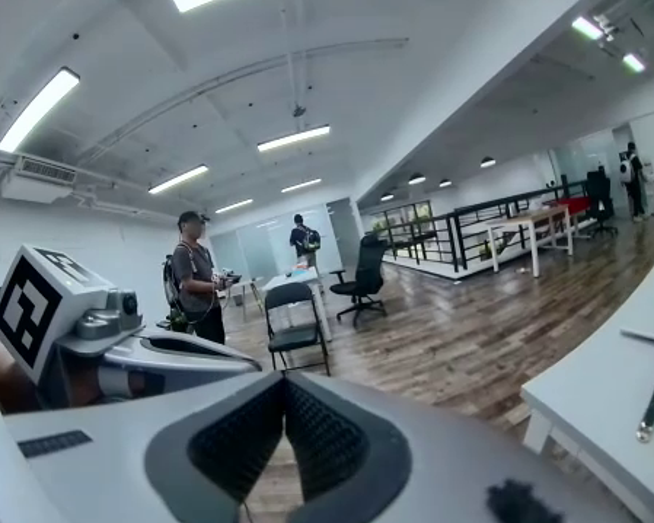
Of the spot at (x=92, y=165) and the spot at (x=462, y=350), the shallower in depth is the spot at (x=462, y=350).
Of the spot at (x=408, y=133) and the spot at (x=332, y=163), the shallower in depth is the spot at (x=408, y=133).
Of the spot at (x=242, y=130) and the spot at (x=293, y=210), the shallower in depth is the spot at (x=242, y=130).
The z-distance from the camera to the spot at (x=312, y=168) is 5.68 m.
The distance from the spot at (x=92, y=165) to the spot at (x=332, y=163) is 5.42 m.
